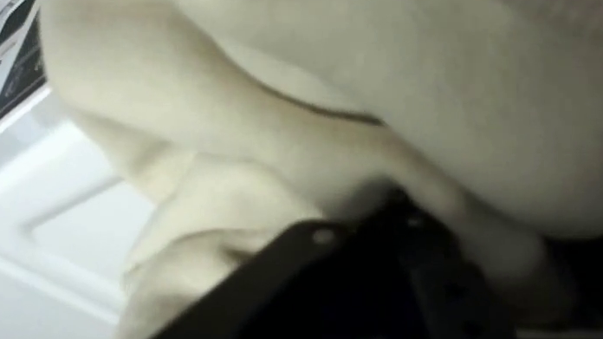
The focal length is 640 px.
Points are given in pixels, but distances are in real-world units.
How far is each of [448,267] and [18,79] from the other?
345 millimetres

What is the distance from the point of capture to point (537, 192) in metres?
0.104

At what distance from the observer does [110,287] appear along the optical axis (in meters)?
0.412

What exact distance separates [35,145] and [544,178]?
26.3cm

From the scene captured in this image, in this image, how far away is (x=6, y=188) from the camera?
1.108ft

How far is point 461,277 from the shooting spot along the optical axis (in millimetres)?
100

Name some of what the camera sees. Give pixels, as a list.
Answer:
- sweatshirt (332, 22)

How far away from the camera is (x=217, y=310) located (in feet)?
0.336

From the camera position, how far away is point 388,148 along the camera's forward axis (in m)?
0.120

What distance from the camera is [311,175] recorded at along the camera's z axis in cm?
12.6

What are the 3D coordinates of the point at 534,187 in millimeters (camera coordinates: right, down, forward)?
(39, 3, 103)

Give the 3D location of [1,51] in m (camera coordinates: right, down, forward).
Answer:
(-0.259, -0.104, 0.570)

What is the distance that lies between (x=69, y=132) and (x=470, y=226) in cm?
21.7

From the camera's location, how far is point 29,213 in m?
0.354
